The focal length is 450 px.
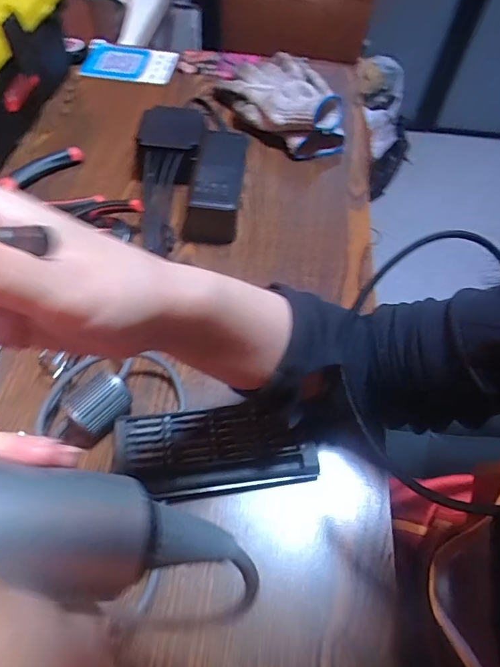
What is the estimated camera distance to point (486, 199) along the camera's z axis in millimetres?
1381

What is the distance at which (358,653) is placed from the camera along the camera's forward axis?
0.293 meters

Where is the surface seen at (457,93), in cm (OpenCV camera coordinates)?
(63.2, -73.2, 137.5)

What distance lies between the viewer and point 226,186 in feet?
1.520

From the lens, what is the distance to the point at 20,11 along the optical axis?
0.508 m

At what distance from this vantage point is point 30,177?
0.513m

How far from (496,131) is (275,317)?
146.3 cm

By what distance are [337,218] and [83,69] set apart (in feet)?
1.471

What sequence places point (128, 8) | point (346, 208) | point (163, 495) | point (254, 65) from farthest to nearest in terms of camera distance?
point (128, 8) → point (254, 65) → point (346, 208) → point (163, 495)

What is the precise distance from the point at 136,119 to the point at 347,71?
85.4cm

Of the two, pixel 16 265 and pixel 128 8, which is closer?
pixel 16 265

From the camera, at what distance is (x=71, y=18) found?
1011mm

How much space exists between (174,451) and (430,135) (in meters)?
1.476

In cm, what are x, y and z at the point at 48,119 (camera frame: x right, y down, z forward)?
(-26.3, -28.0, 58.7)

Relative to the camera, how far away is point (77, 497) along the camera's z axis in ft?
0.445

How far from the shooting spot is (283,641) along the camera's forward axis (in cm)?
29.7

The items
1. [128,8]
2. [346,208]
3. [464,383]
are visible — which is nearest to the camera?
[464,383]

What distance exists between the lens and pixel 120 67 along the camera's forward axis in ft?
2.172

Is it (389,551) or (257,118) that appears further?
(257,118)

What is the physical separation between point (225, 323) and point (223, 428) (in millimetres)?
159

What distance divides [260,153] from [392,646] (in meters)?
0.510

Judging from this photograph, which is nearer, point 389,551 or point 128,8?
point 389,551

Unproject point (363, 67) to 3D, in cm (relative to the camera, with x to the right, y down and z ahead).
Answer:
(30.8, -72.5, 123.0)
